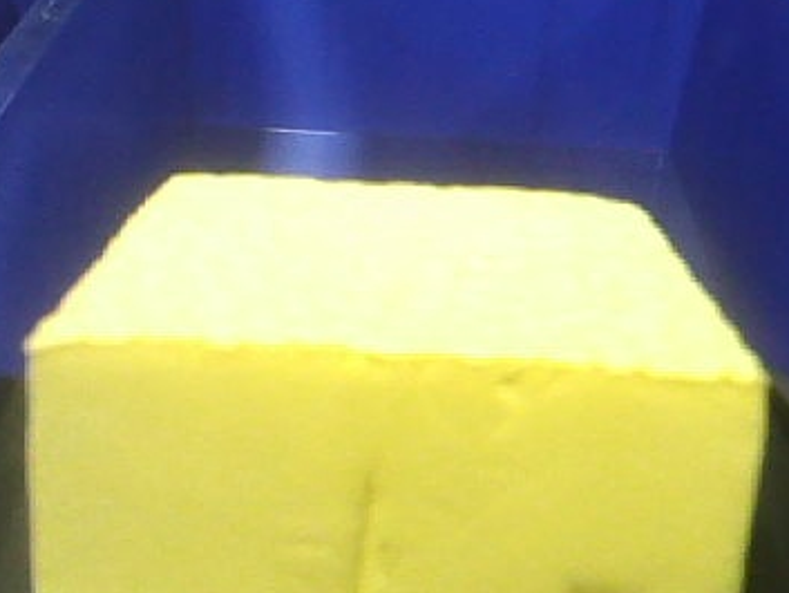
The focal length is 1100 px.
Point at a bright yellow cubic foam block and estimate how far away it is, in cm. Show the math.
Location: (394, 462)
Opposite edges: (25, 446), (763, 446)
Apparent size = 763 − 25 = 738 px
True size ≈ 5.2 cm
Distance from the camera = focal length × true size ÷ apparent size = 1100 × 5.2 ÷ 738 = 7.8 cm
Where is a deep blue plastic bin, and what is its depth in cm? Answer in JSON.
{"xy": [407, 30], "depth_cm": 67.4}
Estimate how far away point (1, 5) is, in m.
0.562
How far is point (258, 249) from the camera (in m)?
0.089
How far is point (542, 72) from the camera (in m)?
0.682
